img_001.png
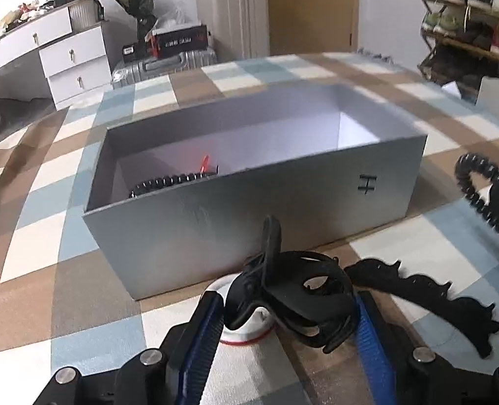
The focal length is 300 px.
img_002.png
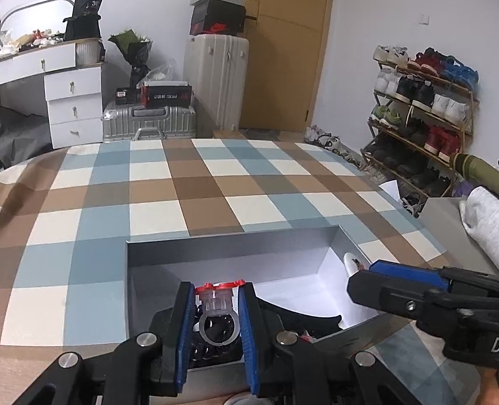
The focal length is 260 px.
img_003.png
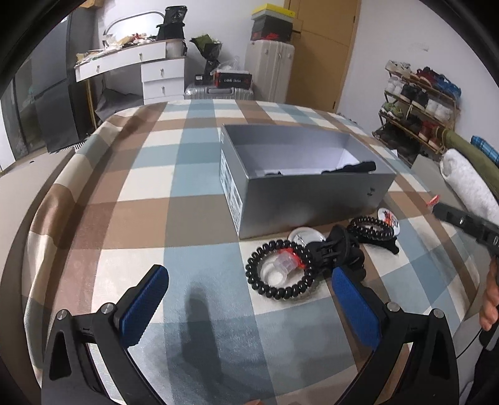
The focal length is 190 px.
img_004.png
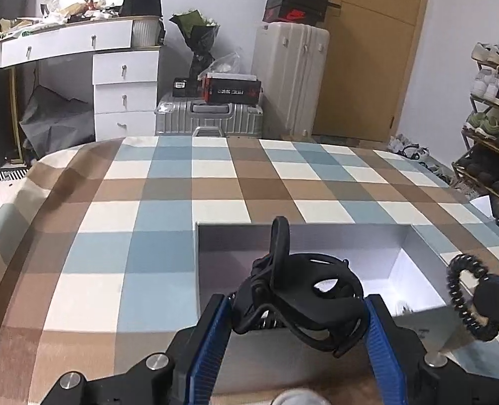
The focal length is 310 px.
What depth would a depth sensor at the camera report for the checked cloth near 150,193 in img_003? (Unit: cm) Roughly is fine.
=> 19
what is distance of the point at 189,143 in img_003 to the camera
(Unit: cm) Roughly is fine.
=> 28
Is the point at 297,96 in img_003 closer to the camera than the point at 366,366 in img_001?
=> no
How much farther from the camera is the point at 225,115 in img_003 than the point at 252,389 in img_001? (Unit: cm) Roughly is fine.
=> 27
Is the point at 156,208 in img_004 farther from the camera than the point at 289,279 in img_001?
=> yes
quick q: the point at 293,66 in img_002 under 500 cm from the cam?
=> yes
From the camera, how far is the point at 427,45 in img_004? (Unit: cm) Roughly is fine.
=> 183
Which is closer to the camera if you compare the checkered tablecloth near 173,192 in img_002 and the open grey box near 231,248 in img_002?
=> open grey box
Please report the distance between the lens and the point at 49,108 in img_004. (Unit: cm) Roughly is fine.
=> 152
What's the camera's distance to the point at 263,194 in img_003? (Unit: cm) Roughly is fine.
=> 14
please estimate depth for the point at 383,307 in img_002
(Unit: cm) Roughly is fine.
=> 11
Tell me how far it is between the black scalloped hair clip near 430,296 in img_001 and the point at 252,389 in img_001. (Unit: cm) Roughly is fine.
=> 10
